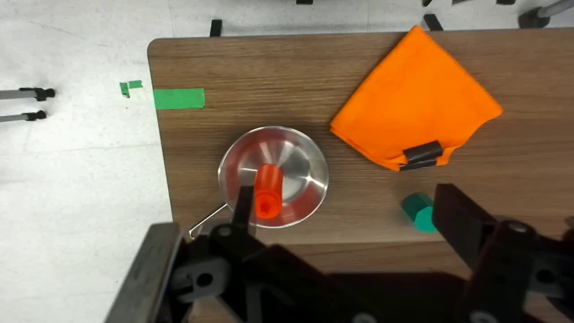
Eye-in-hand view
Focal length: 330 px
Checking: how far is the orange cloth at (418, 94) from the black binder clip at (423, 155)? 0.072 m.
